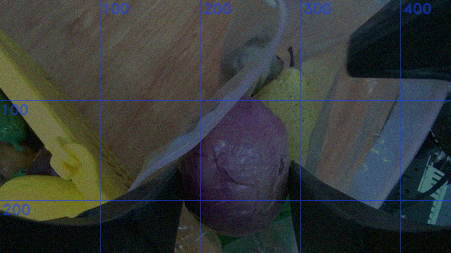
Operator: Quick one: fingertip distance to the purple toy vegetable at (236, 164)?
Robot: The purple toy vegetable at (236, 164) sits 4.1cm from the gripper's fingertips.
